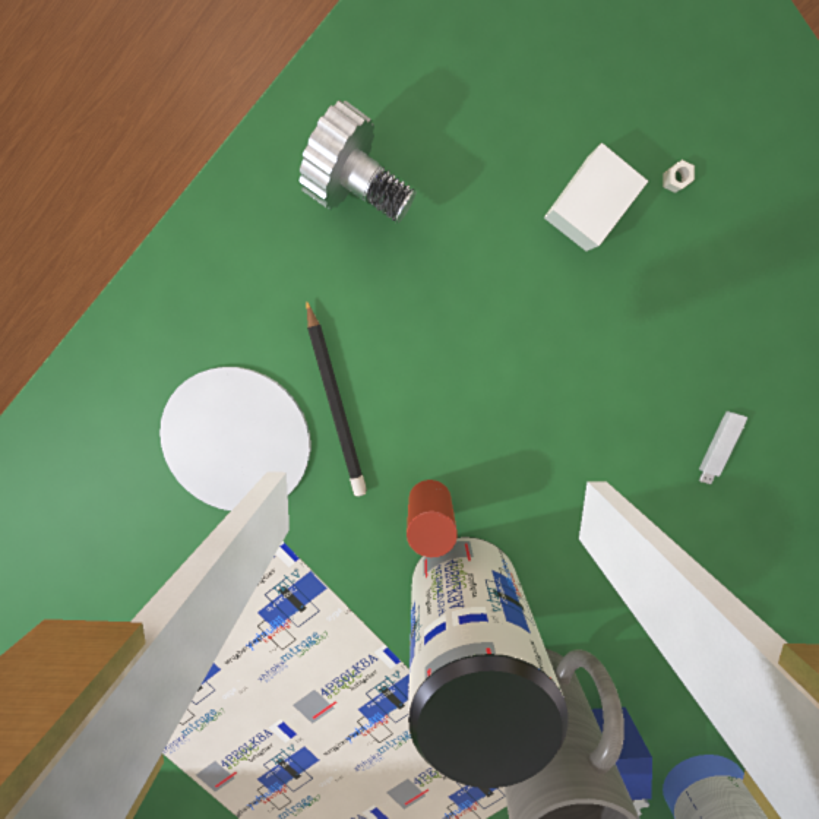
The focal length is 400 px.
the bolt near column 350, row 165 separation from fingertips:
17 cm.
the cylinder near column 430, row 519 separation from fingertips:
9 cm.
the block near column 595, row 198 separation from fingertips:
19 cm.
